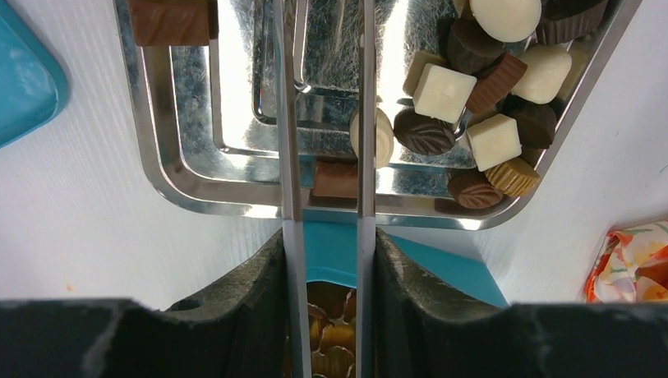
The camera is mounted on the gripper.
Query: Of pixel <421, 191> and the mid-brown block at <172, 18>, which lies nearer to the camera?
Result: the mid-brown block at <172, 18>
Query: Distance of pixel <643, 255> from the lens? No need to be exact.
Result: approximately 27 cm
Query: Find the distance between pixel <6, 84> and the camera. No need to be exact.
Result: approximately 19 cm
Query: I need to know which of pixel <120, 187> and pixel <211, 43> is farther from the camera.
Result: pixel <120, 187>
